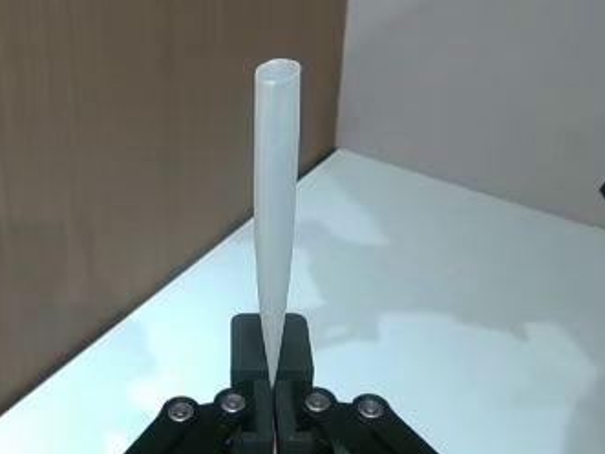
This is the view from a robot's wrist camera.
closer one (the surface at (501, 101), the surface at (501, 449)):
surface at (501, 449)
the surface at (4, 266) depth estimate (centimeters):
43.2
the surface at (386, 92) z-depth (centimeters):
75.0
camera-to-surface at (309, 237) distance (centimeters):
67.0
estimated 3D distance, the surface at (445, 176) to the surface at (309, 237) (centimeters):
18.3
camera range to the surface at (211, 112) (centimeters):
57.7
